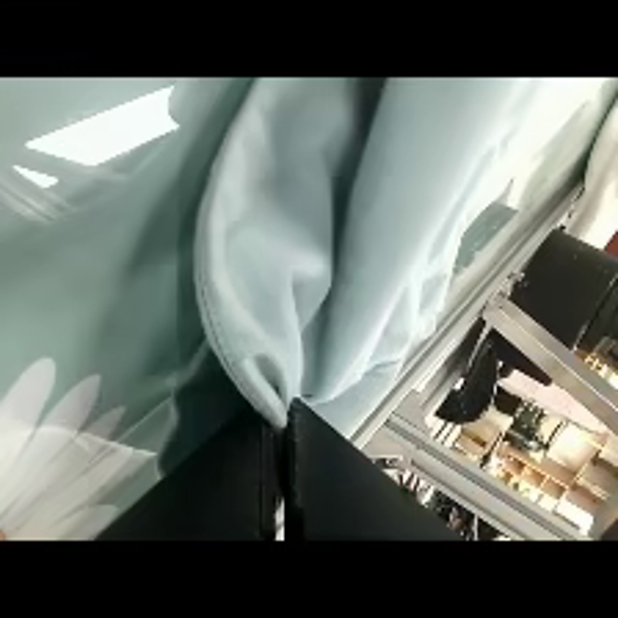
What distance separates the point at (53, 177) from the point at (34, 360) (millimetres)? About 43 mm, straight-line.
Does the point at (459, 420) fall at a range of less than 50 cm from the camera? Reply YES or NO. NO
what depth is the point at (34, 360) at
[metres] It's roughly 0.145 m from the lens.
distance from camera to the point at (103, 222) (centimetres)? Its depth is about 14.0 cm.
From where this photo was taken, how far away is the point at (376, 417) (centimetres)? About 45.4 cm from the camera.
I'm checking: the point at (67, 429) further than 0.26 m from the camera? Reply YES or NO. NO
